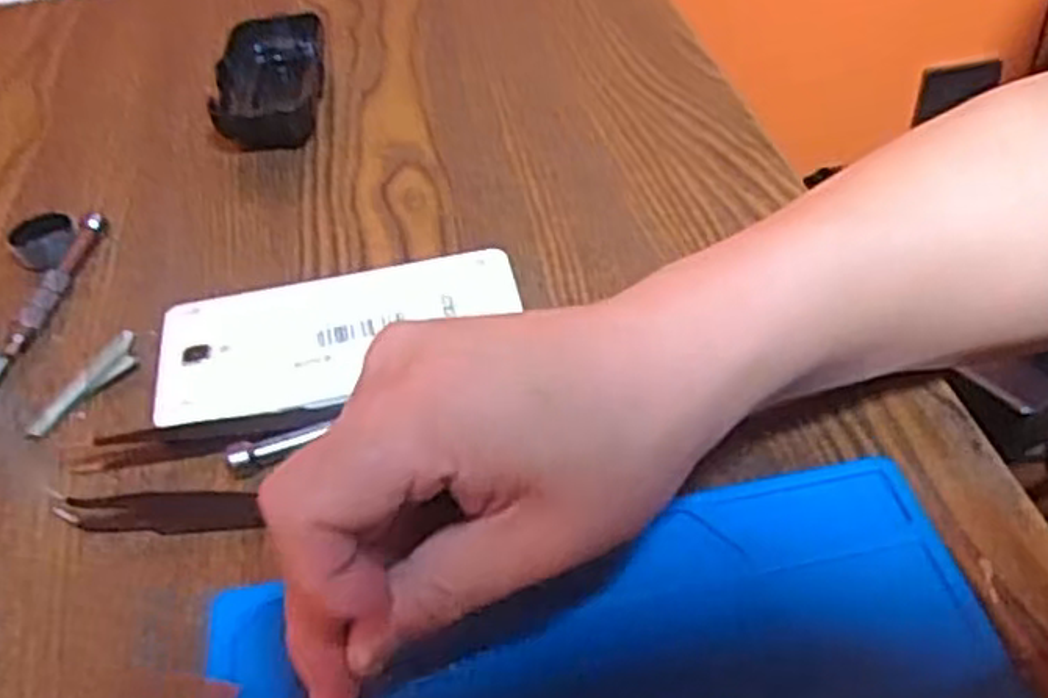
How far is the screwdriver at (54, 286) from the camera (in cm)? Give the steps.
Edge pixels: (100, 213), (6, 359)
Physical size parallel to the image plane ~ 7.7 cm
Size in the image = sqrt((100 - 6)**2 + (359 - 213)**2) = 174 px
Focal length ~ 1010 px
Distance from the camera = focal length * physical size / size in the image = 1010 * 7.7 / 174 = 44.7 cm
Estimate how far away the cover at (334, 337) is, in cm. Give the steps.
Edge pixels: (156, 372), (521, 307)
Physical size parallel to the image plane ~ 15.0 cm
Size in the image = sqrt((521 - 156)**2 + (372 - 307)**2) = 371 px
Distance from the camera = focal length * physical size / size in the image = 1010 * 15.0 / 371 = 40.8 cm
